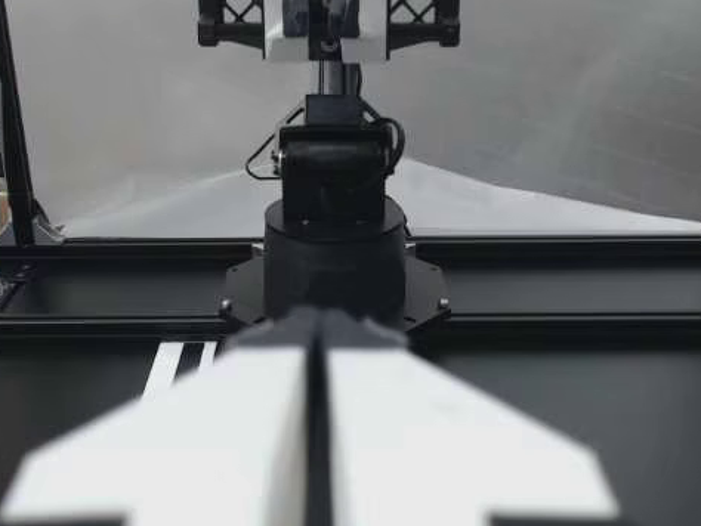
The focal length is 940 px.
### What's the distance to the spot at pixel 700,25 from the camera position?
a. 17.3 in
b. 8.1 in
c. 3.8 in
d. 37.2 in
d

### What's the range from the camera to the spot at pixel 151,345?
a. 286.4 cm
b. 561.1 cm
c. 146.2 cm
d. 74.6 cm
d

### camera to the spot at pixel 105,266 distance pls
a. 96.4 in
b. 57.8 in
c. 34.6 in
c

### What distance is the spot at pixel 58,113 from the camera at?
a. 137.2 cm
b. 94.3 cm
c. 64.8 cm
b

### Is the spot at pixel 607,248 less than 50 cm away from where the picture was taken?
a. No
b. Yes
a

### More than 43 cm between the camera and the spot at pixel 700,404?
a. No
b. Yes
b

